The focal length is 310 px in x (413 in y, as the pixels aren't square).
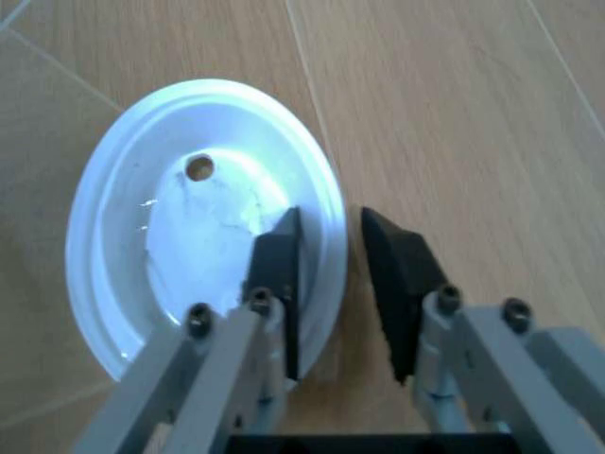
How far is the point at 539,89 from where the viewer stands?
0.582ft

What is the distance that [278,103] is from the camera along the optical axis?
152 millimetres

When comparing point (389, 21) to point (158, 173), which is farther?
point (389, 21)

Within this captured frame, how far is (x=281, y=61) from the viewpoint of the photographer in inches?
6.89

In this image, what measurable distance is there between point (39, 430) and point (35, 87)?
132mm

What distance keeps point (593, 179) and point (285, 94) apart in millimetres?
172

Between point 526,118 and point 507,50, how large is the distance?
0.04 meters

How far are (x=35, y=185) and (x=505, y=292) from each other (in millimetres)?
237

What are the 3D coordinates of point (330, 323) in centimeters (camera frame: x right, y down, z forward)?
(1.4, 3.2, 13.8)

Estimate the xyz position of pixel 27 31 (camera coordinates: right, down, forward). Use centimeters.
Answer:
(-15.6, -8.5, 17.3)

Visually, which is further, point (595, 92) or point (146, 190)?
point (595, 92)

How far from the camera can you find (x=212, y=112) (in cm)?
14.9

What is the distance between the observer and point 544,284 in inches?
5.90

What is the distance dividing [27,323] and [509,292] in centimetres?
22.7

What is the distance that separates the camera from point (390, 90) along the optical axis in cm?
17.3

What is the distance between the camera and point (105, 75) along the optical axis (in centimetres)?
16.8

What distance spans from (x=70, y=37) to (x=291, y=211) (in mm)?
153

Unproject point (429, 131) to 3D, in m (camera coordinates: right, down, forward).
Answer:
(0.072, -0.040, 0.168)

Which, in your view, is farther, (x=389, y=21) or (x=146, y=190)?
(x=389, y=21)

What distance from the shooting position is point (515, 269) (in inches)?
5.95

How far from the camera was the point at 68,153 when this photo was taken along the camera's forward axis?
156 mm
